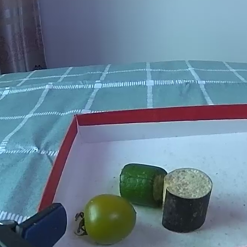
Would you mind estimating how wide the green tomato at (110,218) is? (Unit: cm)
Best guess: 3.5 centimeters.

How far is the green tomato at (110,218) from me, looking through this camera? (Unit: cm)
Approximately 17.3 centimeters.

